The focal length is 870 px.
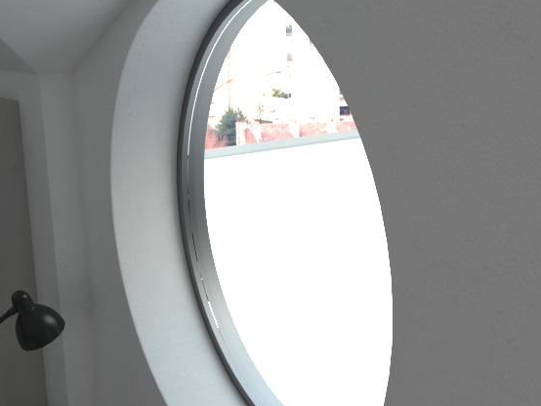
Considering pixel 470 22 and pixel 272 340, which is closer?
pixel 470 22

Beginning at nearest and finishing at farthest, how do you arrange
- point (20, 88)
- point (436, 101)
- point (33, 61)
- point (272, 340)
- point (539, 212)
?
point (539, 212) < point (436, 101) < point (33, 61) < point (20, 88) < point (272, 340)

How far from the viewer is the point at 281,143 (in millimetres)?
20671

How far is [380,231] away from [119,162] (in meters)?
18.7

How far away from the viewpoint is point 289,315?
19.6m

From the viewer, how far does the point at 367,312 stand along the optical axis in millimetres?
19987

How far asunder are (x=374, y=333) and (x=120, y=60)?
17.5 meters

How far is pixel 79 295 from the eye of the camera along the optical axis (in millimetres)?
3301

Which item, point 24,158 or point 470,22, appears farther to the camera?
point 24,158

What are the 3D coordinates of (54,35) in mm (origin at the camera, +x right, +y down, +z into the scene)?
(-689, -534, 2737)

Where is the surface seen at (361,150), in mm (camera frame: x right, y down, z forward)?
(2191, -1255, 21335)

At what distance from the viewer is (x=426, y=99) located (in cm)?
164

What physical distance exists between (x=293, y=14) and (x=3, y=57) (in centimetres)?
149

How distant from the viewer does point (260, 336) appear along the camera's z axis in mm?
19177

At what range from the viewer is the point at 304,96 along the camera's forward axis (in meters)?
29.9

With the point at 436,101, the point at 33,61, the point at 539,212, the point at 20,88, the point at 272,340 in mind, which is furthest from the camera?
the point at 272,340

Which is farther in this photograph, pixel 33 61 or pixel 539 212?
pixel 33 61

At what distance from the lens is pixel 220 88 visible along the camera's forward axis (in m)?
29.1

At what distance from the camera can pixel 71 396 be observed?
3.36m

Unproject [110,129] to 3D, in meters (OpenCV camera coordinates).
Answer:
(-0.54, -0.25, 2.92)

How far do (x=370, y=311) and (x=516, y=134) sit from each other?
61.7ft

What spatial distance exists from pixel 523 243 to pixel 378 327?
1861cm

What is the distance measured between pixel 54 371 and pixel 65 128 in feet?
3.35
